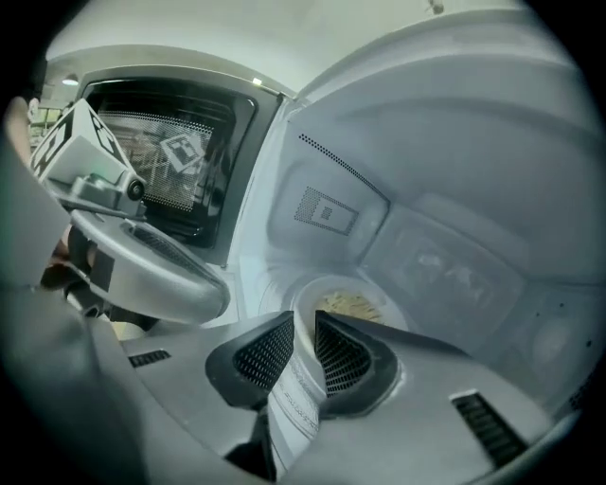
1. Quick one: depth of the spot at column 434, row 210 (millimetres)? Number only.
188
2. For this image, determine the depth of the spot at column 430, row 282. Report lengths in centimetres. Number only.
19.6
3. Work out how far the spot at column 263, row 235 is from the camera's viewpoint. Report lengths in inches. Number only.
7.2
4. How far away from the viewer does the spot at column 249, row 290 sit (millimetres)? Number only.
140
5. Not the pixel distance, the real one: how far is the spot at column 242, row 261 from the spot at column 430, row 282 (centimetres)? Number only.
29.8
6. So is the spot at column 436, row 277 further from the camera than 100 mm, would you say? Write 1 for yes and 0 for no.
1
